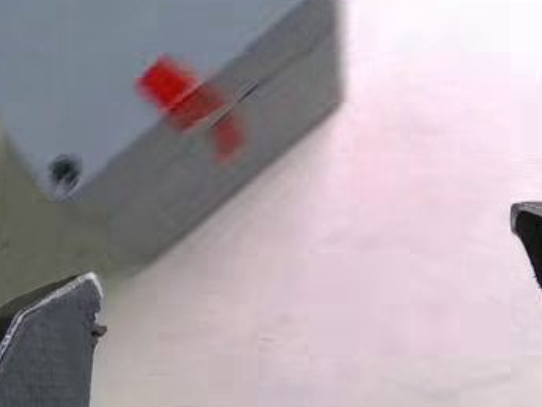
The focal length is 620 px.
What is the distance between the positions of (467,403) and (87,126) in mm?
108

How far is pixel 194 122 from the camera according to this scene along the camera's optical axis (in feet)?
0.431

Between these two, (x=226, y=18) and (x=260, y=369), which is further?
(x=260, y=369)

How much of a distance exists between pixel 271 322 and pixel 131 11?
8.3 centimetres

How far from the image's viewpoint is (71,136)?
122 millimetres

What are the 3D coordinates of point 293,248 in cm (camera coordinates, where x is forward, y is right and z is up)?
(16.6, 0.6, -1.2)

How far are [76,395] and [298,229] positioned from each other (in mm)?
90

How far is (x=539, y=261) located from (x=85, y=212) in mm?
88

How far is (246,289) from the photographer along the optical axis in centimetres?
16.4

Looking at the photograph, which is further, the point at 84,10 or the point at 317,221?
the point at 317,221

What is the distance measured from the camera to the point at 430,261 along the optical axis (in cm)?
16.0

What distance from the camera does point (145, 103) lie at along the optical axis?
0.400 feet

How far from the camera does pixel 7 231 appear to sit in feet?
0.568

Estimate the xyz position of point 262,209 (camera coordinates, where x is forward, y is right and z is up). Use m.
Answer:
(0.171, -0.002, -0.002)

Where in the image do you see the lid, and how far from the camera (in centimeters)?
(125,26), 12.5 centimeters

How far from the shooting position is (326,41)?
0.470ft

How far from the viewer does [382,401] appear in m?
0.150
